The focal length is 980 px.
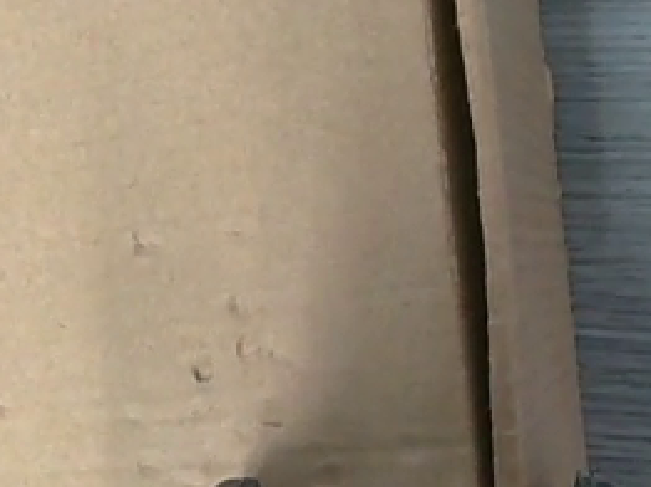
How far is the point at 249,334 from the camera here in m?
0.151

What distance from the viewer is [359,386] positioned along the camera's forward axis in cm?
14.5

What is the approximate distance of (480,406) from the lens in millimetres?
138

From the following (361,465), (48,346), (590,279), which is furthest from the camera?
(590,279)

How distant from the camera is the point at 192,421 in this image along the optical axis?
0.510ft

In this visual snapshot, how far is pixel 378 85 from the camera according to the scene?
143mm

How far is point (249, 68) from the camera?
0.496 ft

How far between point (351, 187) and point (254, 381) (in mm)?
33

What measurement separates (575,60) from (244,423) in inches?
3.70

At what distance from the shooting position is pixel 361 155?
144 mm

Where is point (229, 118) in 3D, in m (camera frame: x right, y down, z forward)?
(-0.014, -0.018, 0.152)

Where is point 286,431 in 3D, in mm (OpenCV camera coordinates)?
(-6, 29, 149)

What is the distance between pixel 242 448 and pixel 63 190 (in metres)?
0.051

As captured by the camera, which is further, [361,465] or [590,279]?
[590,279]

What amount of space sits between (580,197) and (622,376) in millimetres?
35

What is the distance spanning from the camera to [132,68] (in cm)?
15.9

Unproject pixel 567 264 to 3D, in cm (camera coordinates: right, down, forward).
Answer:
(4.7, 0.4, 18.7)

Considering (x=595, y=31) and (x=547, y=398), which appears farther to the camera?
(x=595, y=31)

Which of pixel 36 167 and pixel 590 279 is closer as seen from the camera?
pixel 36 167

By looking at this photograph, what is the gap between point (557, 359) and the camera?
165 mm

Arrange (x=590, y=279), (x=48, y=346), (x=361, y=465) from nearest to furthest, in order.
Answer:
1. (x=361, y=465)
2. (x=48, y=346)
3. (x=590, y=279)

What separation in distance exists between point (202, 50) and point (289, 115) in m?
0.017
